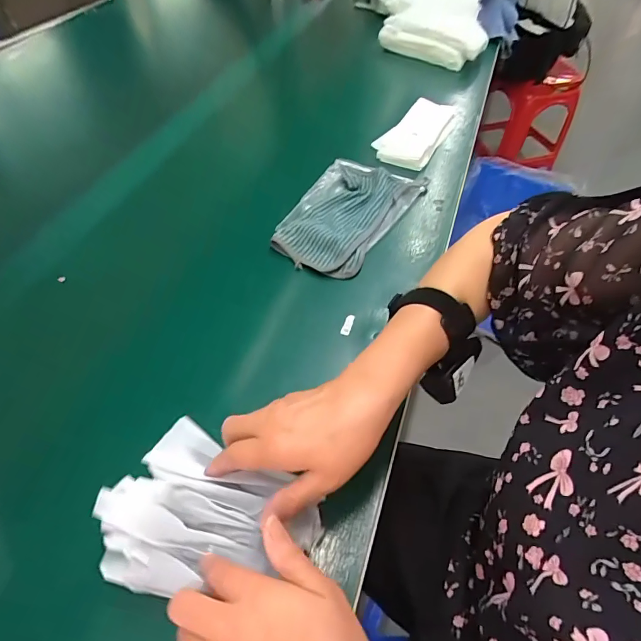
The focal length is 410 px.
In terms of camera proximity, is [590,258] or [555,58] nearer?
[590,258]

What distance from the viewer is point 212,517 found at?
31.6cm

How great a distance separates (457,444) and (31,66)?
7.586 feet

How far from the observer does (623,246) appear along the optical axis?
0.817 feet

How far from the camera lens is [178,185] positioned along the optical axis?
133.6 centimetres

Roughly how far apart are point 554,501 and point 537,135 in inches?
75.40

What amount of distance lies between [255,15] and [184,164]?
1.599ft

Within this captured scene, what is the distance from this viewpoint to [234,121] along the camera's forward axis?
1.32m

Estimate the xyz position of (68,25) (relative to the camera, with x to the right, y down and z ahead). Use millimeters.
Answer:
(-1040, -1217, 1711)

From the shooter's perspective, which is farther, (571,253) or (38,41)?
(38,41)

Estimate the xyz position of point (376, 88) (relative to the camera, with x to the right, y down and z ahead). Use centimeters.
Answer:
(14.7, -60.5, 108.2)

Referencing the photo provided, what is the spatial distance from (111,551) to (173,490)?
68 mm

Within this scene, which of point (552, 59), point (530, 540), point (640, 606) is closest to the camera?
point (640, 606)

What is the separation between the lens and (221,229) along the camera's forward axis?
143.6 centimetres

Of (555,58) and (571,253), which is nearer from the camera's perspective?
(571,253)

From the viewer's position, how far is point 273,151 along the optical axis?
145.9 cm

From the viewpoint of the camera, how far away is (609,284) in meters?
0.25

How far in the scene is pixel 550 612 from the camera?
0.643ft

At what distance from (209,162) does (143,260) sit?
46.2cm

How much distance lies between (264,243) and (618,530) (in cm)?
139.3

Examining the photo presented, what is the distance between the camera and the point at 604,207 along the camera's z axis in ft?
0.94

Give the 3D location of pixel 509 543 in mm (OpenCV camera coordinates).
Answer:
(114, 135, 251)

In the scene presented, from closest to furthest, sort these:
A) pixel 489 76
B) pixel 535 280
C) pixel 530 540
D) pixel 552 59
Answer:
pixel 530 540 → pixel 535 280 → pixel 489 76 → pixel 552 59
